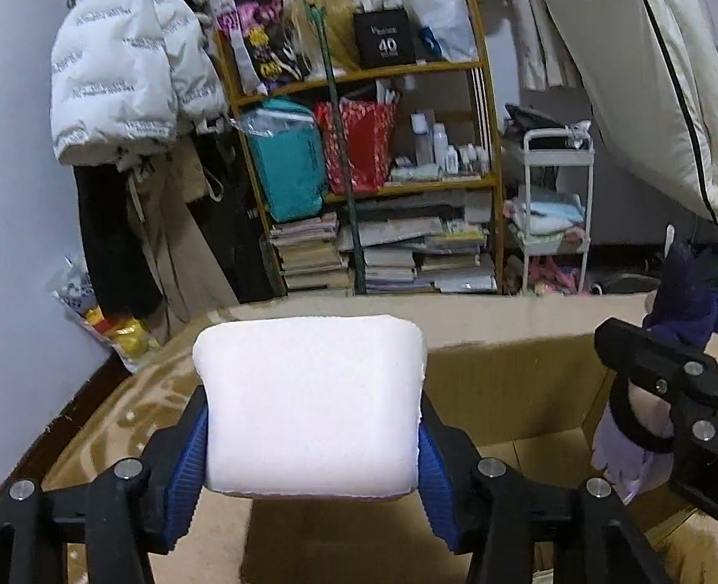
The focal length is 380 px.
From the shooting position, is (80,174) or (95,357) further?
(95,357)

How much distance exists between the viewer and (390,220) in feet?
3.68

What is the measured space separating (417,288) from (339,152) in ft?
1.54

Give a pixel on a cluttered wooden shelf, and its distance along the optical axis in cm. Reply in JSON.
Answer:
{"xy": [377, 170], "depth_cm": 100.4}

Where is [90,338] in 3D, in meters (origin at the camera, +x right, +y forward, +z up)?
(-0.868, 1.015, -0.153)

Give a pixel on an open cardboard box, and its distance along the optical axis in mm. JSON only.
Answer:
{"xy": [513, 387], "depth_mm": 252}

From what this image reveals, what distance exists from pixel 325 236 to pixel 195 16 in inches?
28.90

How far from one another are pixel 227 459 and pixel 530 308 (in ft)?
1.51

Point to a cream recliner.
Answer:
[643, 46]

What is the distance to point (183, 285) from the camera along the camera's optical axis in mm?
1067

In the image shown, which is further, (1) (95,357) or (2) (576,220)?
(1) (95,357)

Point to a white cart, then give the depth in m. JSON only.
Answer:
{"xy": [556, 213], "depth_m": 0.893}

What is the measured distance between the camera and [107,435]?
1.130 ft

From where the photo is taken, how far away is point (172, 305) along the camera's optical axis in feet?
3.47

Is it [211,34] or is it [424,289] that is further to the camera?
[424,289]

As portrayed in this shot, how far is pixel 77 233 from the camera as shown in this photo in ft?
3.15

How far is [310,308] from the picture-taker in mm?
540

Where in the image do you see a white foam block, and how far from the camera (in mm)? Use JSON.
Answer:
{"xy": [312, 405], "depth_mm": 97}

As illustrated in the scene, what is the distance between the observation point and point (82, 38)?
1.717 feet

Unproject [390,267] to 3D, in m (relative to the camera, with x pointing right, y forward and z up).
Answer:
(0.096, 1.153, 0.075)

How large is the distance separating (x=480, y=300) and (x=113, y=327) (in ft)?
3.28

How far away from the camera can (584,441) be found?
0.888ft
